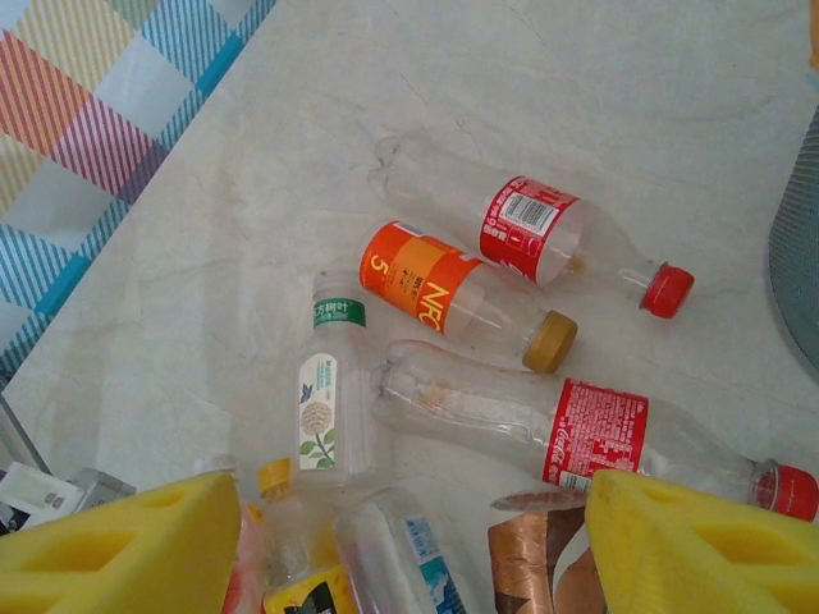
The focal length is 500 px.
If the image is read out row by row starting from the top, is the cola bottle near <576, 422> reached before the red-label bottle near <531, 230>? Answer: No.
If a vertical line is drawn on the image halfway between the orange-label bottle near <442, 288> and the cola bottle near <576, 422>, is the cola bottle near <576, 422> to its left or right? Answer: Right.
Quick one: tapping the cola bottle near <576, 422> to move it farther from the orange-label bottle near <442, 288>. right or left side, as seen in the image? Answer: Left.
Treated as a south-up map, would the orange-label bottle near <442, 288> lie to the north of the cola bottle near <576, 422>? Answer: No.
